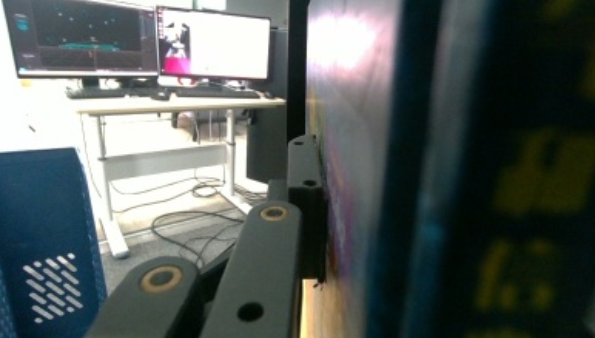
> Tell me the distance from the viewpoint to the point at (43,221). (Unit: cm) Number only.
39.2
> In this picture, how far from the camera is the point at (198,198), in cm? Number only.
233.2
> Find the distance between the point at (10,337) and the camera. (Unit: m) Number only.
0.375
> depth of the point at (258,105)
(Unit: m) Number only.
1.809
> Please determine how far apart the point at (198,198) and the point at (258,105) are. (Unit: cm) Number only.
88.9
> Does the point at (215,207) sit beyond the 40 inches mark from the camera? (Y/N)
Y.
